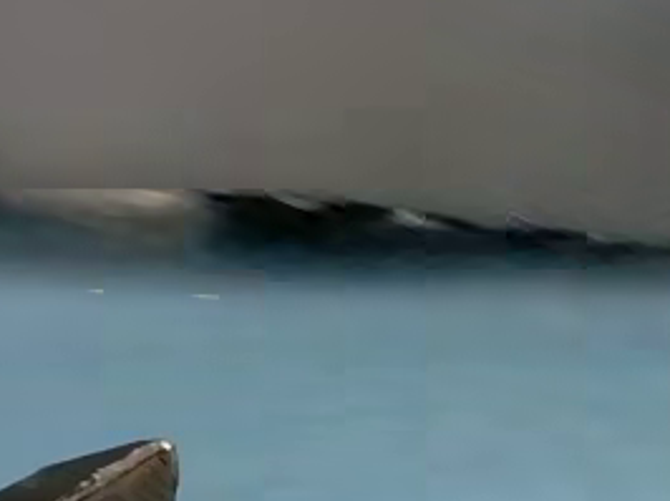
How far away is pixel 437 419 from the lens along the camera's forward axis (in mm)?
506

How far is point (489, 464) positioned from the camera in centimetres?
46.3

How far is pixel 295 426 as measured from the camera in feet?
1.538

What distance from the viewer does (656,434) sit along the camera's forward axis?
1.766 feet

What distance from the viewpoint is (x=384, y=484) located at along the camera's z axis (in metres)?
0.427
